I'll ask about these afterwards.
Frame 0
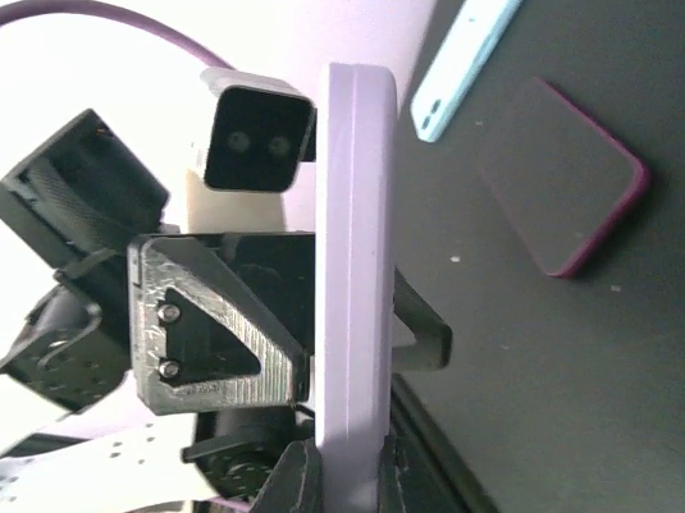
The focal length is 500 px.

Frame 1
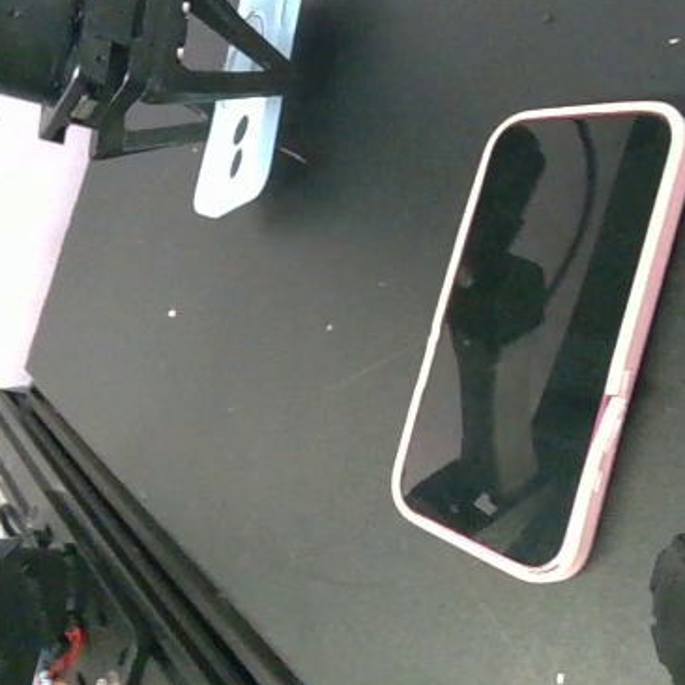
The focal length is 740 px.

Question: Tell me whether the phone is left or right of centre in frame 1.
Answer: right

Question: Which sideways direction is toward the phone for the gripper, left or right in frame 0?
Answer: right

